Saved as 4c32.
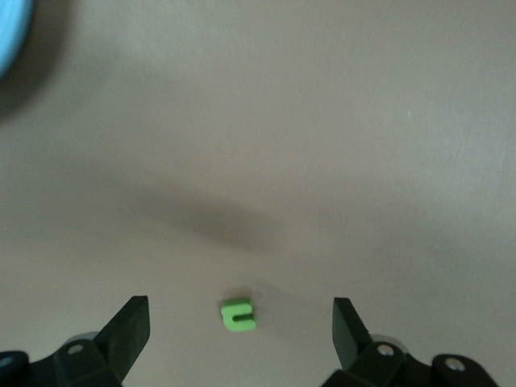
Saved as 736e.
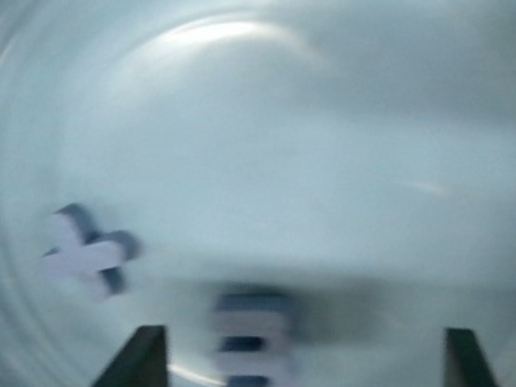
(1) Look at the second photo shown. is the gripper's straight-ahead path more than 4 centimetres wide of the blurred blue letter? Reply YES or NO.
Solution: NO
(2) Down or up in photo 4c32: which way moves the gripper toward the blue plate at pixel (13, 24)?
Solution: Up
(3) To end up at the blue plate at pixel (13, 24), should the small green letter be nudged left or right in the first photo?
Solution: Left
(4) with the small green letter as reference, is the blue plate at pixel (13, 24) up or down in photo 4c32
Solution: Up
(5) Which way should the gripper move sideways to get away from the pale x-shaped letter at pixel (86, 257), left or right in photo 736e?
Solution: Right
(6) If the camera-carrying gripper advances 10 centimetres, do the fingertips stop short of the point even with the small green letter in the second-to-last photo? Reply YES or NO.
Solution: NO
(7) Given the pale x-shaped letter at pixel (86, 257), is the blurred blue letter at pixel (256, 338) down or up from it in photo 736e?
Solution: Down
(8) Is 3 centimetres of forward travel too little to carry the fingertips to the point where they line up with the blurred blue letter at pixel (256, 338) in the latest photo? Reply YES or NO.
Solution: NO
